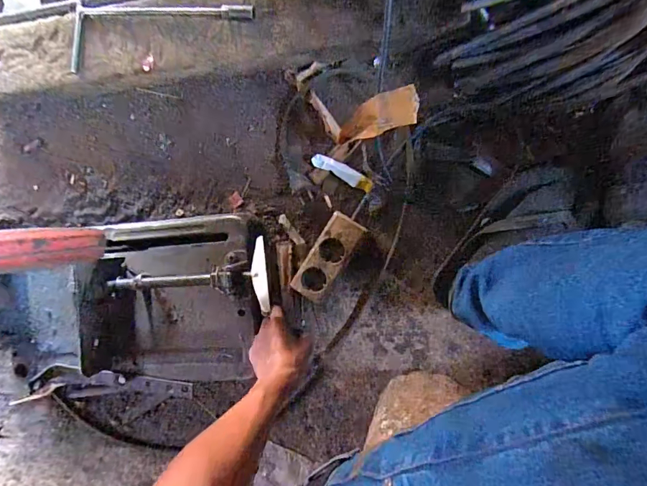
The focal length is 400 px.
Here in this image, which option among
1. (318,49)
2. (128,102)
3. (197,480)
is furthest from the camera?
(128,102)

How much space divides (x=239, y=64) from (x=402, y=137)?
0.288m

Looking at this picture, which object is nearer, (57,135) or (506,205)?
(506,205)

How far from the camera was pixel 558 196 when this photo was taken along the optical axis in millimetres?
554

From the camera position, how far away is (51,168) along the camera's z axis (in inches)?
29.61

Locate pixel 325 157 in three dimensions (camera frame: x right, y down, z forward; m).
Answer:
(0.005, -0.138, 0.643)

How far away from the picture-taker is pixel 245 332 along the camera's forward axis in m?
0.628

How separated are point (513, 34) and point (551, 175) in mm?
201

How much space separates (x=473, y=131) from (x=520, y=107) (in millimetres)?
71

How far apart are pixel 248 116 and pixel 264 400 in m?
0.452

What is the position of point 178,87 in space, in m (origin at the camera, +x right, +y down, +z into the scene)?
(-0.244, -0.263, 0.687)

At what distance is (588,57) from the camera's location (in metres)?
0.510

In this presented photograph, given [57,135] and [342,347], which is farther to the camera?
[57,135]

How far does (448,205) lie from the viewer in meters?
0.622

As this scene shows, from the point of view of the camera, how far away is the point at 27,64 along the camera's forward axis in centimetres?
70.3

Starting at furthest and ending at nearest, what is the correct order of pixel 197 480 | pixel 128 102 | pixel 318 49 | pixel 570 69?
pixel 128 102 → pixel 318 49 → pixel 570 69 → pixel 197 480

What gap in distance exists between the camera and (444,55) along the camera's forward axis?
57.4 centimetres

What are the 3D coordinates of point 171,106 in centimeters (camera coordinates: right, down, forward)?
(-26.2, -23.8, 70.6)

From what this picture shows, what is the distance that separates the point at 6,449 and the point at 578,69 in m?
1.207

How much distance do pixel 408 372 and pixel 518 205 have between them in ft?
1.007

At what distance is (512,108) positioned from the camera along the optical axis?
0.569 metres

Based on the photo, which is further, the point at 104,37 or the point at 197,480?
the point at 104,37

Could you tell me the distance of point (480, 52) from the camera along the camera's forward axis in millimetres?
556
